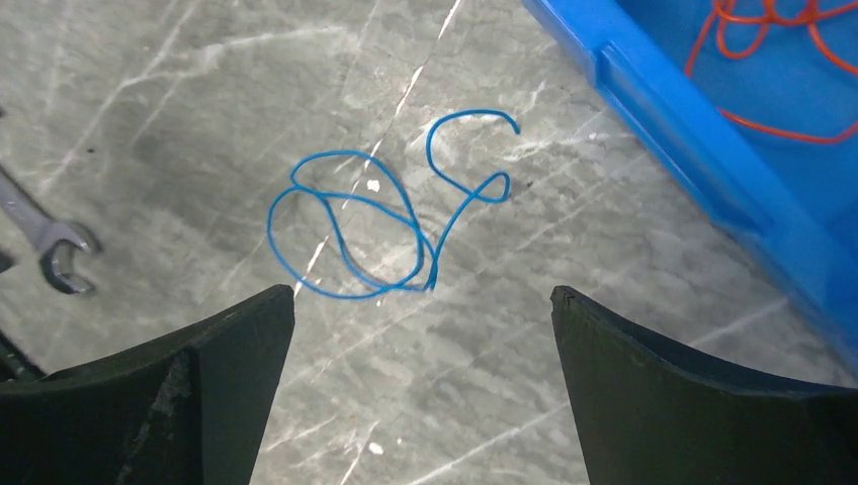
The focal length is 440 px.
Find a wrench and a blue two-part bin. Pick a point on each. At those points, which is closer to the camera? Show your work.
Wrench: pixel (55, 236), depth ≈ 28.5 cm
Blue two-part bin: pixel (773, 186), depth ≈ 12.4 cm
Comparison: 12.4 < 28.5
Answer: blue two-part bin
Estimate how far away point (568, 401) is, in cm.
20.5
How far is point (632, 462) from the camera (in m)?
0.087
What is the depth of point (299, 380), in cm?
24.9
